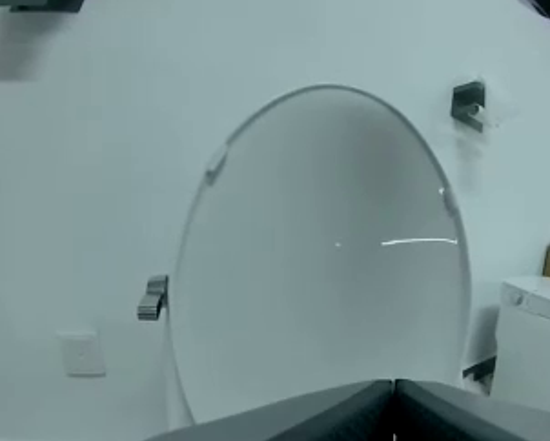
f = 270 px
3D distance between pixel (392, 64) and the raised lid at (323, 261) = 26 in
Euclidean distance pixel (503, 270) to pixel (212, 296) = 43 in
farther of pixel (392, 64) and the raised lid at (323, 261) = pixel (392, 64)
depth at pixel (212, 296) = 11 in
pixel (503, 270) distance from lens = 32 in
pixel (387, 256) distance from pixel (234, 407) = 10 in
